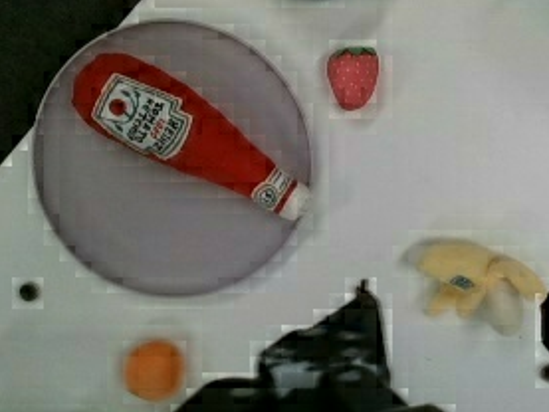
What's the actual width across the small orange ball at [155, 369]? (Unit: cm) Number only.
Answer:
5.9
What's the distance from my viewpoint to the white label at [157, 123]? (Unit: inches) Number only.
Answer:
20.4
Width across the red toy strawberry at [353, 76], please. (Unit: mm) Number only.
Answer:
44
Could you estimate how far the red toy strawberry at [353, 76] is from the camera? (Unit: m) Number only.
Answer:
0.552
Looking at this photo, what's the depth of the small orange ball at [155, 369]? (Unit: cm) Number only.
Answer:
55.7
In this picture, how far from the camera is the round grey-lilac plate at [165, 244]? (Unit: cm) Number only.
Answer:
57.7
